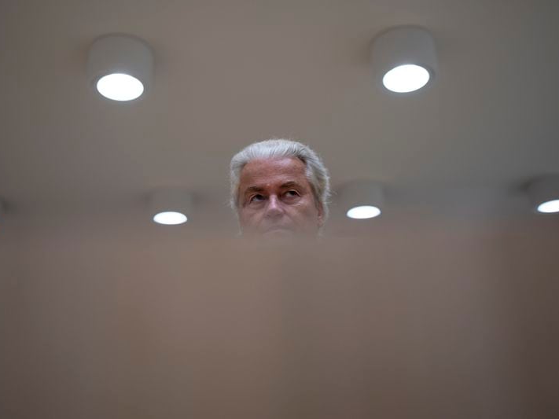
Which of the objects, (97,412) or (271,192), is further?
(271,192)

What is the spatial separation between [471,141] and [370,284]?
9.11 feet

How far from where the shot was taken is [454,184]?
11.0ft

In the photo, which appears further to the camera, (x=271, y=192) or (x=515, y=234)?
(x=271, y=192)

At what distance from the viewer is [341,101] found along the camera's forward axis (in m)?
2.50

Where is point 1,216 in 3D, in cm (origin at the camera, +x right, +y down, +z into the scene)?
(-171, 4, 326)

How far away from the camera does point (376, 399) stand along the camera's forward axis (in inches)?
13.6

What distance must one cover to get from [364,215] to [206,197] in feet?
3.30

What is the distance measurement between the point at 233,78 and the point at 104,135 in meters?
0.82

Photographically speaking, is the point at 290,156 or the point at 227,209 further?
the point at 227,209

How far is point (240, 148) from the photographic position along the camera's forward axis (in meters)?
2.87

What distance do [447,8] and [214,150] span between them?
4.64 feet

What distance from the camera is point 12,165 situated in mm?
2979

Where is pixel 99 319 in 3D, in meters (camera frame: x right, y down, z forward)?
(-0.12, 0.07, 0.36)

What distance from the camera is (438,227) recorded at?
0.38 metres

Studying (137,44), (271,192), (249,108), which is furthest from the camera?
(249,108)

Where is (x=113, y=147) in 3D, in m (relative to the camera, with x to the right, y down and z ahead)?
(-0.88, -0.33, 2.82)

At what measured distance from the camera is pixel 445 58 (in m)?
2.23

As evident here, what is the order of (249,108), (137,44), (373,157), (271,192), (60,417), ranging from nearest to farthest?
1. (60,417)
2. (271,192)
3. (137,44)
4. (249,108)
5. (373,157)

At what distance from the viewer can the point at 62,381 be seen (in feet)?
1.15

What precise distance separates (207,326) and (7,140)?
2767mm

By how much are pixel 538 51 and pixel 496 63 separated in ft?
0.55

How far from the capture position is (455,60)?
7.37 ft
